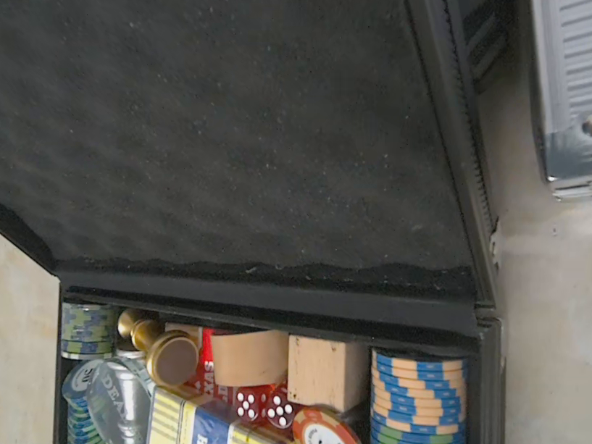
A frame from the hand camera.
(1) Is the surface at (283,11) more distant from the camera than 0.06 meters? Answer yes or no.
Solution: yes
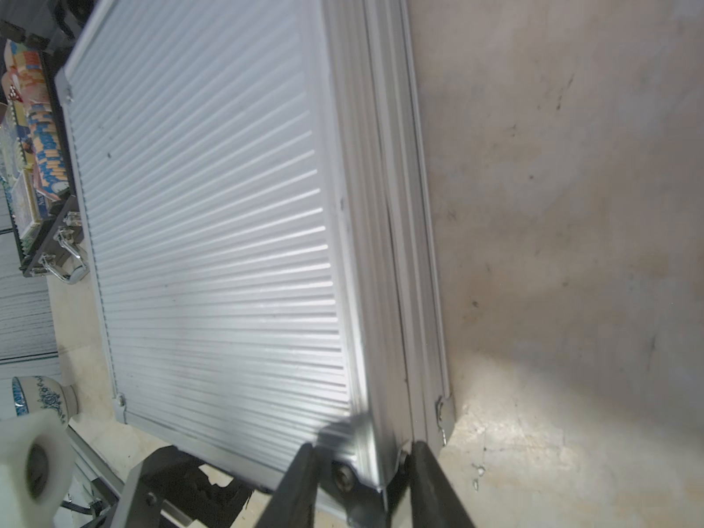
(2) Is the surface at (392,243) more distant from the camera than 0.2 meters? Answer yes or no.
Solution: no
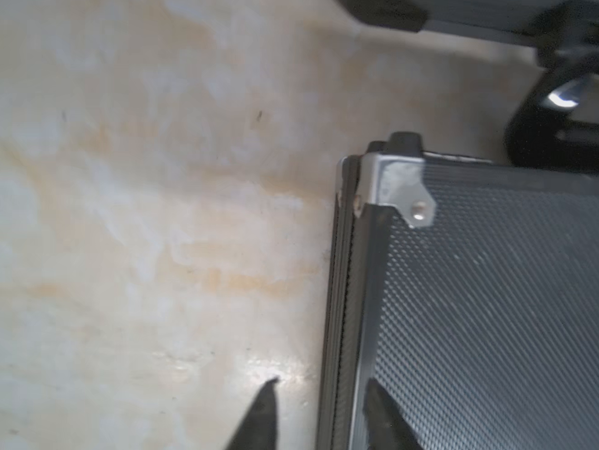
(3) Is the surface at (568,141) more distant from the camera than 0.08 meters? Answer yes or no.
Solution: yes
